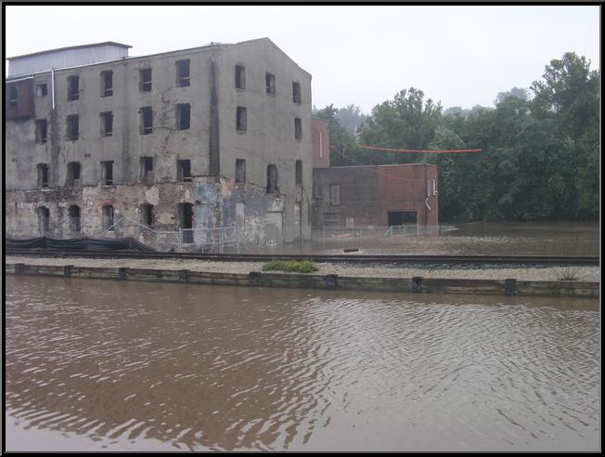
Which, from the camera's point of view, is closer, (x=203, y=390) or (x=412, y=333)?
(x=203, y=390)

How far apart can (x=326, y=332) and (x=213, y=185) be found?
65.8ft

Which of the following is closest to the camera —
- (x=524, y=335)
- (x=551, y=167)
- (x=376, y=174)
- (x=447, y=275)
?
(x=524, y=335)

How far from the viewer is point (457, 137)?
6250cm

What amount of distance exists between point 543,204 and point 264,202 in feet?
115

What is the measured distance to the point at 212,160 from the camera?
31516 millimetres

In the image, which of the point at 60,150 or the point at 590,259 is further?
the point at 60,150

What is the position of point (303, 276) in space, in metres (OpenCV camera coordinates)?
(0.04, 1.44, 18.47)

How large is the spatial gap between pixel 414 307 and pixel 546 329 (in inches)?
135

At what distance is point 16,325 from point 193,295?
514 centimetres

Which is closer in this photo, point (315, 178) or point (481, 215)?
point (315, 178)

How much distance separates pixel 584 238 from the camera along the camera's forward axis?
1475 inches

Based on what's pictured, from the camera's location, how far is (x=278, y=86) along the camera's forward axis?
36.7 meters

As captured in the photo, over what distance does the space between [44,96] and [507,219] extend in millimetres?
43799

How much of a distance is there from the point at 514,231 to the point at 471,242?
41.5 feet

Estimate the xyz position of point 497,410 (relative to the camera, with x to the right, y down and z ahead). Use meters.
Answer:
(2.46, 2.28, 7.70)

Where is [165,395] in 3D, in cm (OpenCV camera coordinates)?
(-190, 231, 849)

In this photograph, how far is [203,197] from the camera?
31375 mm

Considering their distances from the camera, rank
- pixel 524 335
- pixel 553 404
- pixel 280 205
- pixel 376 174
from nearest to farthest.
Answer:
pixel 553 404, pixel 524 335, pixel 280 205, pixel 376 174

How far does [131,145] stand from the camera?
112 ft

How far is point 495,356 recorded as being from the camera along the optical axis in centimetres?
1028

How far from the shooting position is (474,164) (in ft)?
203

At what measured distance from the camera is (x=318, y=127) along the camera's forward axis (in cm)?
5250
